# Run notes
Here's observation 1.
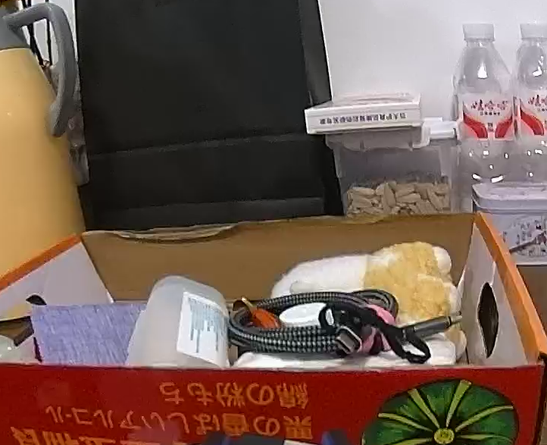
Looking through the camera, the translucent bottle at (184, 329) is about 24.1 centimeters away.
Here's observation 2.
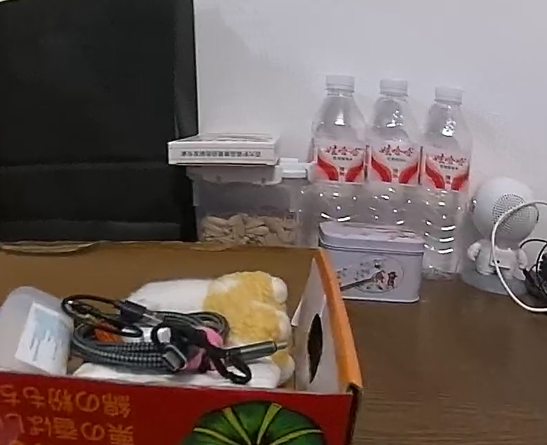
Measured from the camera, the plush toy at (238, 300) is 32.5 centimeters away.
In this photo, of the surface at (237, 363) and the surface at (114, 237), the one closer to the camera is the surface at (237, 363).
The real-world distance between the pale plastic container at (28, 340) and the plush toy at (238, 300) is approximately 14.2 centimeters.
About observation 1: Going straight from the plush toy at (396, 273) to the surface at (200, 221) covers 28.1 centimeters.
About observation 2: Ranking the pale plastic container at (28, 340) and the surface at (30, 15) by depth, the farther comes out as the surface at (30, 15).
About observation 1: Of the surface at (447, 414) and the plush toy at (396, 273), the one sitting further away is the plush toy at (396, 273).
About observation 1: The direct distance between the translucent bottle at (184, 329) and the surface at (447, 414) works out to 11.7 centimeters.
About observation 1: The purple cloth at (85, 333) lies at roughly 33.3 centimeters from the camera.
